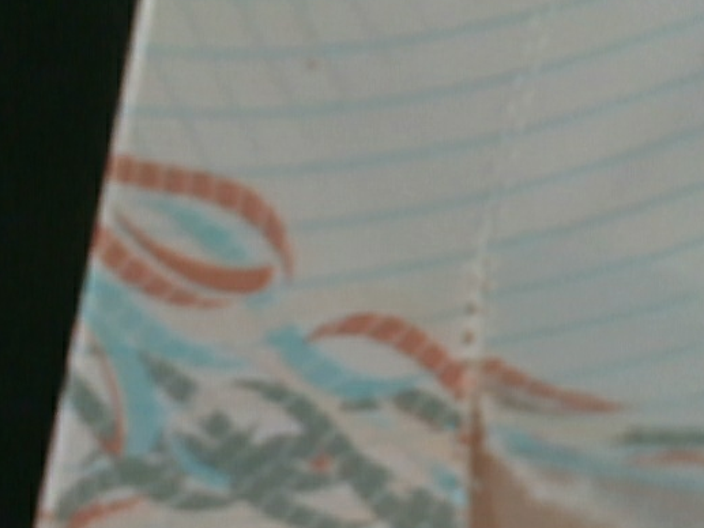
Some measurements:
How far are point (113, 466) and point (240, 4) from each other? (Unit: centimetres) Just the number.
Answer:
3.3
i need the depth for point (637, 351)
(Unit: centimetres) Just the number.
Answer:
5.7
Tell me the distance from the camera to point (614, 251). (Unit: centimetres) Just the number.
Answer:
5.7
Work out how far point (399, 66) is from point (445, 270). (Unit: centimetres) Just the number.
Answer:
1.4
